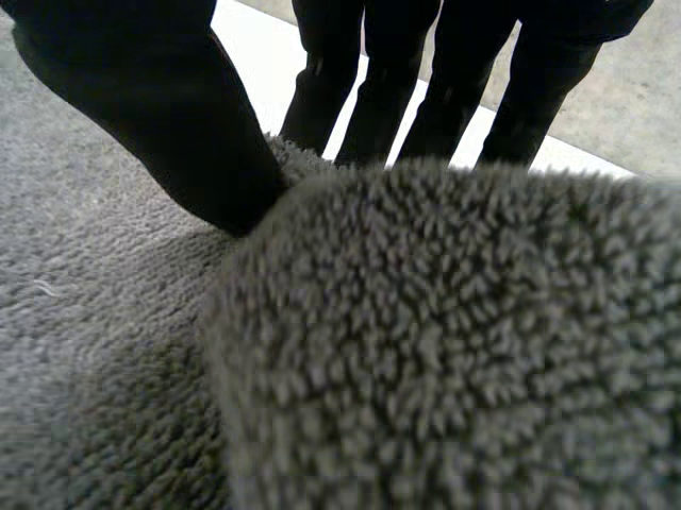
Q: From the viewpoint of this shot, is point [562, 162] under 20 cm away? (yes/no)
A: no
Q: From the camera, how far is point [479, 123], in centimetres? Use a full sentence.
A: The range from the camera to point [479, 123] is 43.6 cm.
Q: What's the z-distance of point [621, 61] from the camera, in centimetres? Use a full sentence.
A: The camera is separated from point [621, 61] by 45.1 cm.
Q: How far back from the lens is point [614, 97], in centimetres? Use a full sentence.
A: The distance from the camera to point [614, 97] comes out to 46.5 cm.
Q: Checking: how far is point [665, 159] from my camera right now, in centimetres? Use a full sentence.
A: The depth of point [665, 159] is 46.2 cm.
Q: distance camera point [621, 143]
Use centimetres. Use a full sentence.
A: In this image, the depth of point [621, 143] is roughly 47.7 cm.
